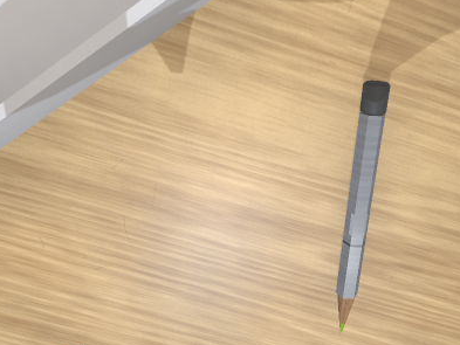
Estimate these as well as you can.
<question>Estimate the depth separation of pixel (102, 255) relative to pixel (94, 1). No need to be exact. Write numbers in words.</question>
<answer>five centimetres</answer>
<question>Estimate the true distance between the pencil at (361, 192) and pixel (73, 145). No need to be exact. Write numbers in words.</question>
<answer>thirteen centimetres</answer>
<question>Which one is deeper in the image, pixel (96, 332) or pixel (204, 169)?</question>
<answer>pixel (96, 332)</answer>
<question>what depth is the pencil at (361, 192) at
No need to be exact. Write numbers in words.</question>
<answer>eighteen centimetres</answer>
<question>Is pixel (73, 145) less than 50 centimetres away from where the picture was taken?</question>
<answer>yep</answer>
<question>Say the depth of pixel (216, 69). No need to be exact. Write numbers in words.</question>
<answer>eighteen centimetres</answer>
<question>Looking at this photo, what's the depth of pixel (390, 160)? No need to be exact. Write numbers in words.</question>
<answer>nineteen centimetres</answer>
